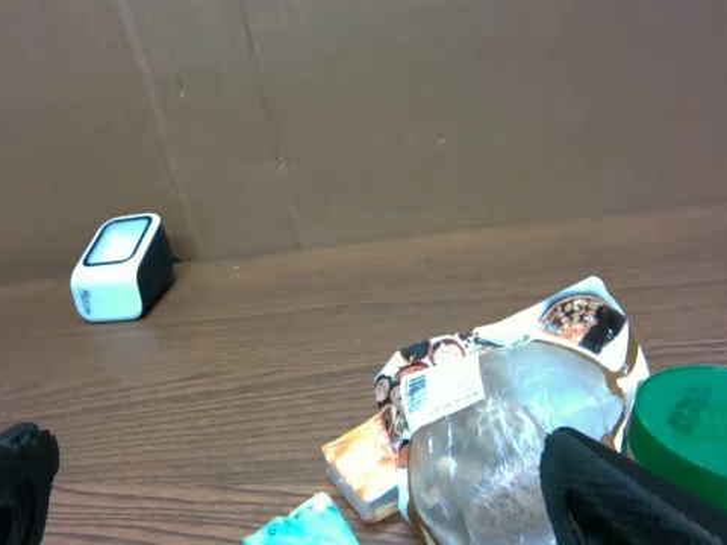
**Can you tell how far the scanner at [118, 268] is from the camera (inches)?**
21.8 in

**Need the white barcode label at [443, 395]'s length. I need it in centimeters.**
4.7 cm

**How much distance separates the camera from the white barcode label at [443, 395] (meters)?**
0.261 m

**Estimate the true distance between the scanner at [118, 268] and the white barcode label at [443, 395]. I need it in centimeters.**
41.3 cm

